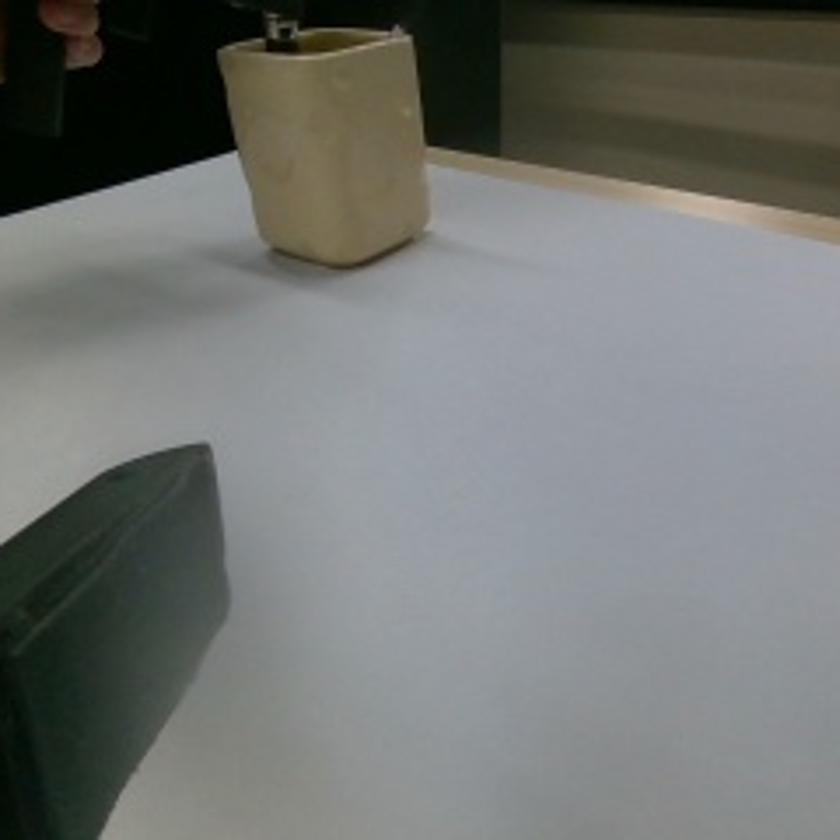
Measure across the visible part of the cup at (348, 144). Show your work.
Actual size ~ 9.7 cm
Edges: (243, 163), (422, 131)
Size in pixels = sqrt((422 - 243)**2 + (163 - 131)**2) = 182 px
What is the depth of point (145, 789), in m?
0.173
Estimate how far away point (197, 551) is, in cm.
8.3
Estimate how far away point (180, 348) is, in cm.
34.9
